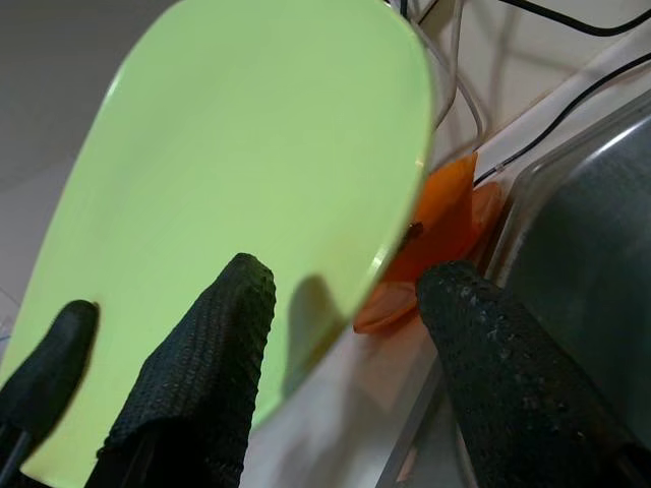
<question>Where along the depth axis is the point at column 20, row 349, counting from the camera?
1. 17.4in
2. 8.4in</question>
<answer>2</answer>
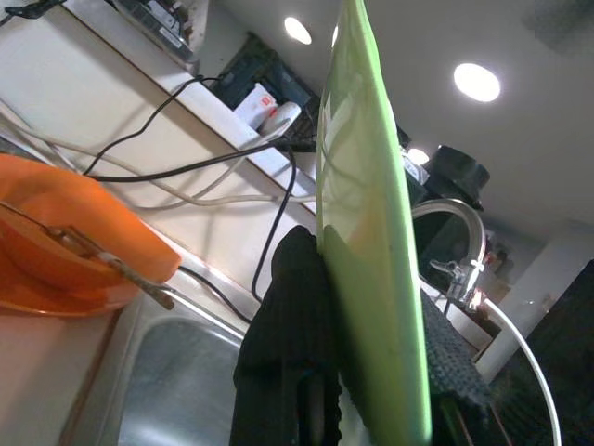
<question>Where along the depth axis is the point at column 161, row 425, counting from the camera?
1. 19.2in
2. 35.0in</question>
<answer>1</answer>
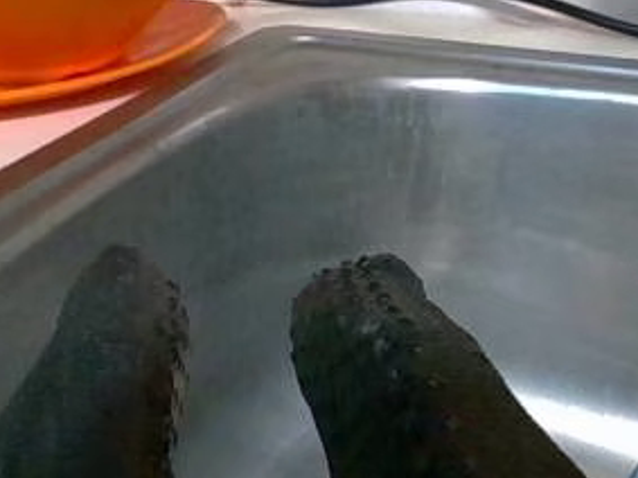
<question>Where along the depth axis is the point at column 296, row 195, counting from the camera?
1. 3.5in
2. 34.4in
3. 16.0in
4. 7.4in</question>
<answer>3</answer>
